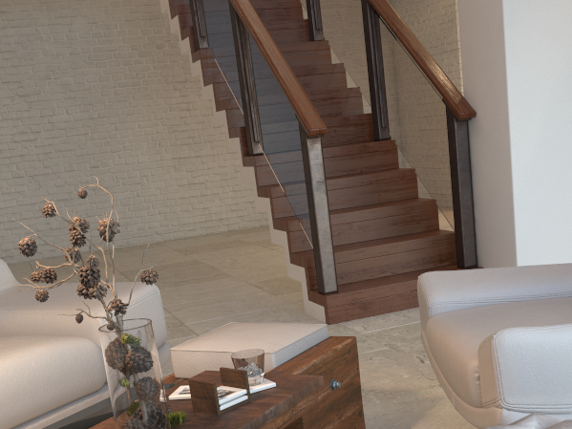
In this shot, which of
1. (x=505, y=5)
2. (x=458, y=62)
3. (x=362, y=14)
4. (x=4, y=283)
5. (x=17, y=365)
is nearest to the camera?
(x=17, y=365)

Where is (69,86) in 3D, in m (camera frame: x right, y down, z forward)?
(-2.29, -1.32, 9.39)

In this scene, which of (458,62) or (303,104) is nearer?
(303,104)

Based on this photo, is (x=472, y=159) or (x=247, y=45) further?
(x=247, y=45)

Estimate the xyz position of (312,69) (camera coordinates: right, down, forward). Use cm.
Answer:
(20, -103, 628)

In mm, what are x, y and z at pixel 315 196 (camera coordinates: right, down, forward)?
(161, -91, 4527)

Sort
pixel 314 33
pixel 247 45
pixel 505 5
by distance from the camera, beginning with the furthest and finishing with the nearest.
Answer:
pixel 314 33 > pixel 247 45 > pixel 505 5

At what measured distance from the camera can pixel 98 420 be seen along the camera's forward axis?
7.59 ft

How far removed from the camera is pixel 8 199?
9.23m

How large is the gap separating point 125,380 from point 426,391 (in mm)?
1677

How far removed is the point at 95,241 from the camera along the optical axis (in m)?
9.54

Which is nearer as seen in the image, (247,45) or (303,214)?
(303,214)

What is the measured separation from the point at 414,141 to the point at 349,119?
0.67 metres

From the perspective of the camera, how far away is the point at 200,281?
6558 millimetres

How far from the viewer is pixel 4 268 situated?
3767 mm

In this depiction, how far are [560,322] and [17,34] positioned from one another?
804 cm

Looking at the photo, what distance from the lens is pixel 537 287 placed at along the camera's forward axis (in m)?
2.70

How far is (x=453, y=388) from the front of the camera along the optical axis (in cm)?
237

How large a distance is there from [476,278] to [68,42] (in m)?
7.48

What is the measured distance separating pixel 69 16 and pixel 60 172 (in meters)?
1.61

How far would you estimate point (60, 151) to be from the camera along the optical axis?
939 cm

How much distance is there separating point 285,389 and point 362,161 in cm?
360

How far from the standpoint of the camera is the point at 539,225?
4519 mm
